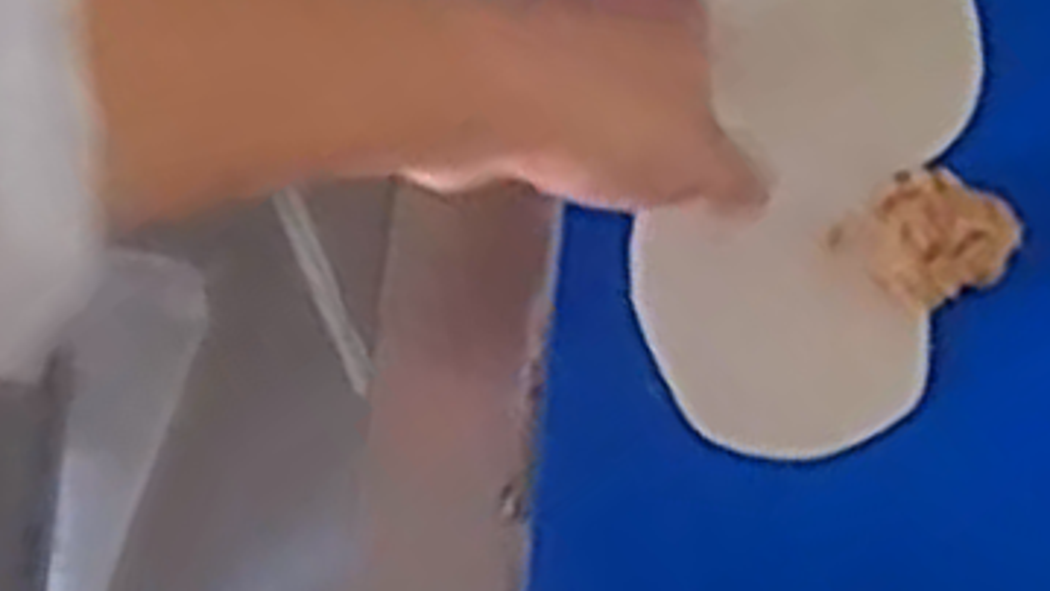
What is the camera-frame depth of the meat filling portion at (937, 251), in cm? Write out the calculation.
Edge pixels: (887, 293), (989, 191)
Actual span across the line of sight ≈ 4.2 cm
Span in pixels = sqrt((989 - 887)^2 + (293 - 191)^2) = 144 px
Focal length ≈ 1990 px
Depth = focal length * actual span / span in pixels = 1990 * 4.2 / 144 = 58.0 cm
